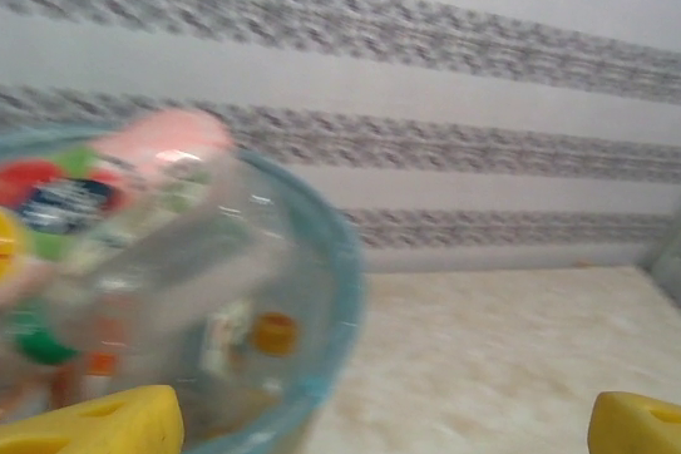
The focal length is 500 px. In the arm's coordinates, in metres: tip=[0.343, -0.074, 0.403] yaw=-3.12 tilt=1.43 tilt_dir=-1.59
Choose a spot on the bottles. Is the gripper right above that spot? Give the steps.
Bottles: at (164, 142)
Going straight down, the gripper lands: below the image
Error right in the image: about -0.115 m
Error up in the image: about 0.212 m
Image right, in the arm's axes = (cos(yaw), sin(yaw)) = (cos(-3.12), sin(-3.12)) = (-1.000, -0.022)
Image up, in the arm's axes = (-sin(yaw), cos(yaw)) = (0.022, -1.000)
Move = error right * image right + error up * image up = -0.115 * (-1.000, -0.022) + 0.212 * (0.022, -1.000) = (0.120, -0.209) m
New position = tip + move = (0.343, -0.074) + (0.120, -0.209) = (0.463, -0.283) m
Distance to move = sqrt(0.120^2 + (-0.209)^2) = 0.241 m
Lined up (within 0.02 m)? 0.241 >= 0.02, so no
